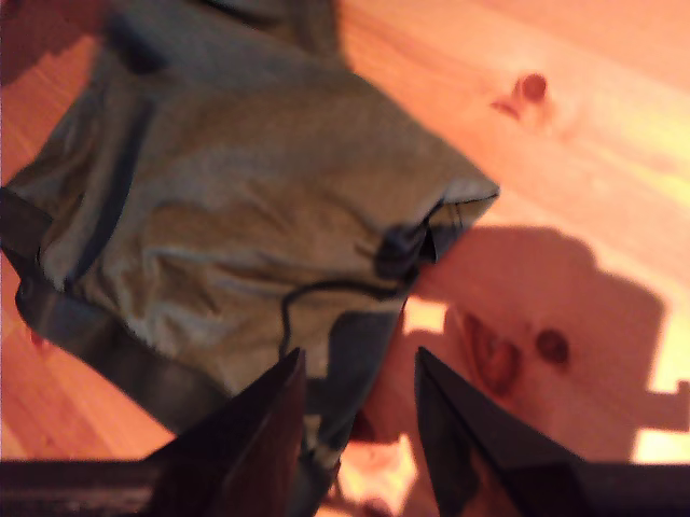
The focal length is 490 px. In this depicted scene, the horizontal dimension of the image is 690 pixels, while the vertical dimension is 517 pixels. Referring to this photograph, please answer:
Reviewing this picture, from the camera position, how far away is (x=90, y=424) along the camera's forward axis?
0.972ft

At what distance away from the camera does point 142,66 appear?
0.327 m

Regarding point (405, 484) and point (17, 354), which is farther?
point (17, 354)

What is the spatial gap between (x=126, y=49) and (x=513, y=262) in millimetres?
292

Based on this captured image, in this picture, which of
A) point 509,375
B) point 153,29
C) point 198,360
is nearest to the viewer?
point 509,375

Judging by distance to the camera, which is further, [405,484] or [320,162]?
[320,162]

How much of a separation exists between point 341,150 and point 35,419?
0.844 ft

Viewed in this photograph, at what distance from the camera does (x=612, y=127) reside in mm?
233

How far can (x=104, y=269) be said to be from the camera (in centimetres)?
29.0

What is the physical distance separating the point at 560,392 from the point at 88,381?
26.8 centimetres

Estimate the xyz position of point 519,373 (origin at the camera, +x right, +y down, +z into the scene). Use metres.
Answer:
(0.076, 0.052, 0.223)

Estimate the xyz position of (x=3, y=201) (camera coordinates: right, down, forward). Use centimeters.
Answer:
(-23.6, -3.8, 33.4)

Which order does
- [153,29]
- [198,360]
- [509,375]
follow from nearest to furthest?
1. [509,375]
2. [198,360]
3. [153,29]

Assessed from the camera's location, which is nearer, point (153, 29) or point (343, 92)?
point (343, 92)

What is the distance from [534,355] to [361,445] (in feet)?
0.302

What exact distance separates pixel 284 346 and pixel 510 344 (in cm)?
10.8

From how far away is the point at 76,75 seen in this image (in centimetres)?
36.6

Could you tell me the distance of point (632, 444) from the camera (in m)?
0.203

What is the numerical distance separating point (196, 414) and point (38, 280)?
0.142 metres

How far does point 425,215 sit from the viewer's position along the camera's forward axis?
24.3cm

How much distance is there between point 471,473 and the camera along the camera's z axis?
8.7cm

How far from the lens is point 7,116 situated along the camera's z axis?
38.2 centimetres

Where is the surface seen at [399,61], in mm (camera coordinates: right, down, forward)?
(27, -112, 279)
